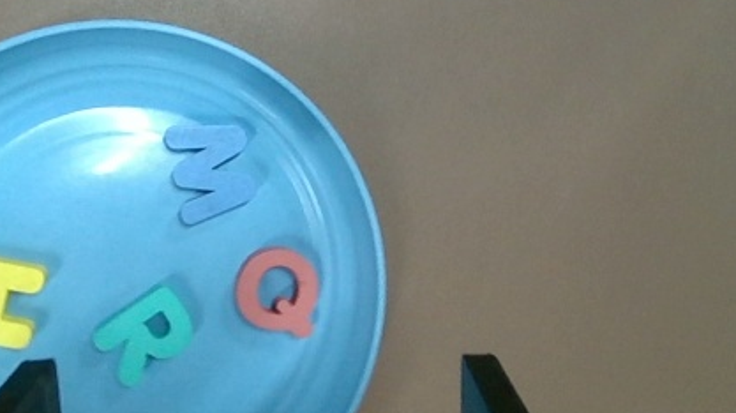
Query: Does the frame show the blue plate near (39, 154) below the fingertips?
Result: No.
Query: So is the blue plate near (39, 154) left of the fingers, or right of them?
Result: Pretty sure it's left.
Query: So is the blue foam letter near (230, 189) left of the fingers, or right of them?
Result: Pretty sure it's left.
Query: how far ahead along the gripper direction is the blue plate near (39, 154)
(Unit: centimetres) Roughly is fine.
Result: Something like 10 centimetres.
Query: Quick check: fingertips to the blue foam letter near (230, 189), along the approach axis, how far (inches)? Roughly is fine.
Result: The blue foam letter near (230, 189) is 4 inches ahead.
